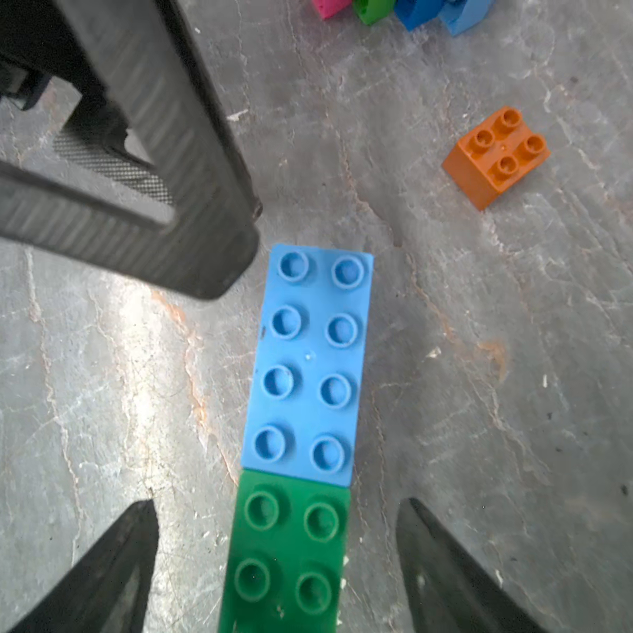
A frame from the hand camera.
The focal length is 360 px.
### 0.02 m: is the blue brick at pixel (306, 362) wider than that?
Yes

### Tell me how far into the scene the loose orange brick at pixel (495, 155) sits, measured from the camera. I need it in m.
0.171 m

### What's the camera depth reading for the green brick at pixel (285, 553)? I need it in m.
0.095 m

